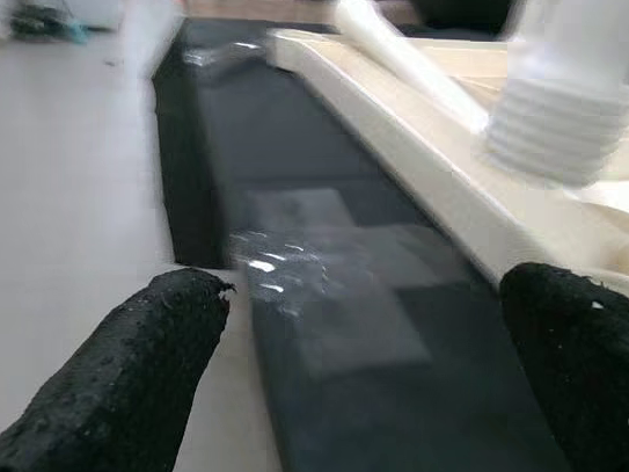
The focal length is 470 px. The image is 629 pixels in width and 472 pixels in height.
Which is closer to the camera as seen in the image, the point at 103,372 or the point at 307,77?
the point at 103,372

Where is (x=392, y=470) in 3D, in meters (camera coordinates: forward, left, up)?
(0.157, -0.026, -0.079)

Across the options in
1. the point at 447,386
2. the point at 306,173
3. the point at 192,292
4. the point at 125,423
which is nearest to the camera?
the point at 125,423

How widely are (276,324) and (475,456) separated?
9.6cm

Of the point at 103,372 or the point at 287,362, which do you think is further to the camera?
the point at 287,362

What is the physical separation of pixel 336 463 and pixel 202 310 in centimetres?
9.6

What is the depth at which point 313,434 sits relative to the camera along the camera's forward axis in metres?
0.167

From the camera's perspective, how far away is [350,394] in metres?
0.182

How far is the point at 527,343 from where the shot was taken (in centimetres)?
9.0

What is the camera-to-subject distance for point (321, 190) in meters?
0.322

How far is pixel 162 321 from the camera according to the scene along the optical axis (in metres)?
0.076

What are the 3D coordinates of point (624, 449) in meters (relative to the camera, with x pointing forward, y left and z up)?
(0.063, -0.042, -0.029)

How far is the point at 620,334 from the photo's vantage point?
0.224 ft

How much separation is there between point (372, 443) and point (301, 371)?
40 mm

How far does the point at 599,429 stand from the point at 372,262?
191 mm

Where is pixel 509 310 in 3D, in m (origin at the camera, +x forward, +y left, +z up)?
(0.099, -0.041, -0.016)

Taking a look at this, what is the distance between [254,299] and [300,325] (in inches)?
1.11

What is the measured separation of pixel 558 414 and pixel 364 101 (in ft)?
1.149

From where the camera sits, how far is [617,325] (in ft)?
0.230

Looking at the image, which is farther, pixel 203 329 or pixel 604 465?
pixel 203 329

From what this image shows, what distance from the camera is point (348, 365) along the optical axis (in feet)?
0.638

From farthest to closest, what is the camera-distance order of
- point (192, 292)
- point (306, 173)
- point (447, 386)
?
1. point (306, 173)
2. point (447, 386)
3. point (192, 292)

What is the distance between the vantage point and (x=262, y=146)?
14.75 inches
